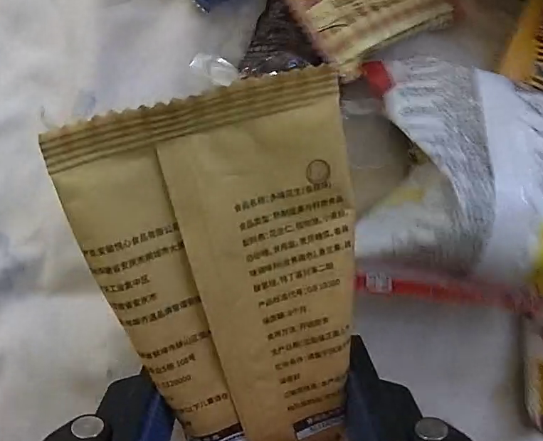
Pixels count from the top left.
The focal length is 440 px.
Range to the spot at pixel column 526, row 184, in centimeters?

10.7 cm

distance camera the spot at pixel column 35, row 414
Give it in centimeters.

11.5 cm

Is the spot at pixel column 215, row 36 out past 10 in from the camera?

no

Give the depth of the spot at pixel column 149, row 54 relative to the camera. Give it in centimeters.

14.3 cm

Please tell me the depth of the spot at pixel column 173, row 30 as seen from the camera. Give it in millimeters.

147 mm

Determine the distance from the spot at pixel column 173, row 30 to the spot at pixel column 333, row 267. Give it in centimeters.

11.1 cm

